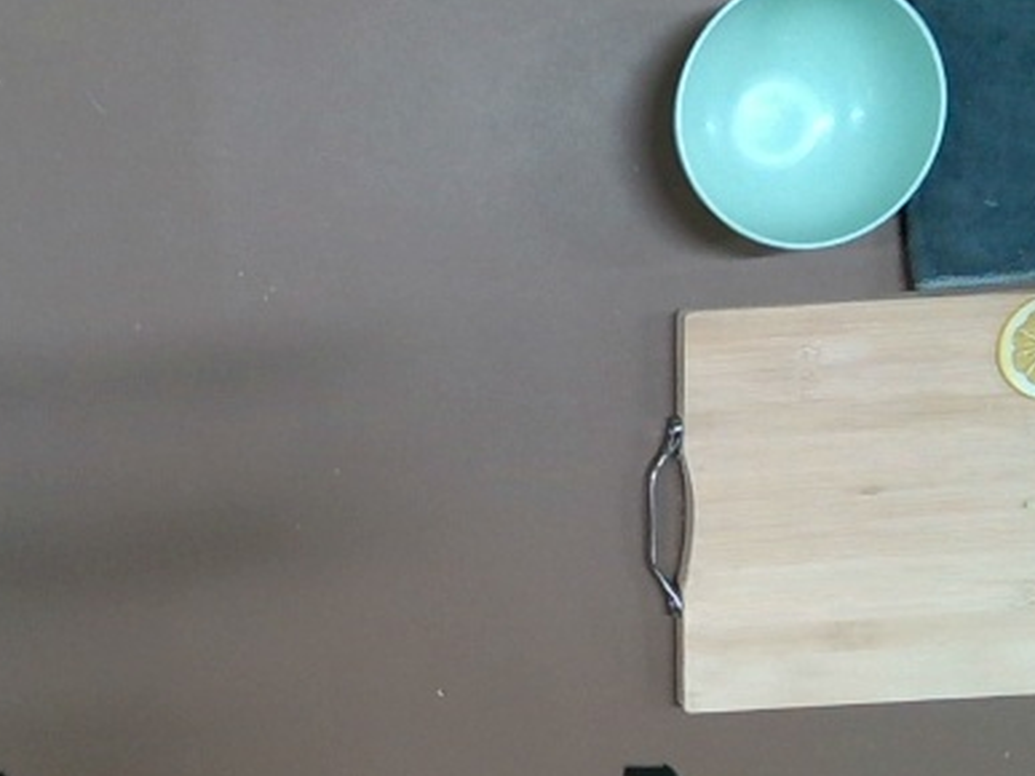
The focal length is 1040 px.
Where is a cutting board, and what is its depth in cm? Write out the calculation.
Location: (894, 512)
Endpoints: (947, 298), (966, 696)
Apparent size = sqrt((966 - 947)^2 + (696 - 298)^2) = 398 px
Actual size: about 23.4 cm
Depth = focal length * actual size / apparent size = 1040 * 23.4 / 398 = 61.1 cm
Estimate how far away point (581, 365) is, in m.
0.575
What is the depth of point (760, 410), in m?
0.569
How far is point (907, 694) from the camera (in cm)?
59.9
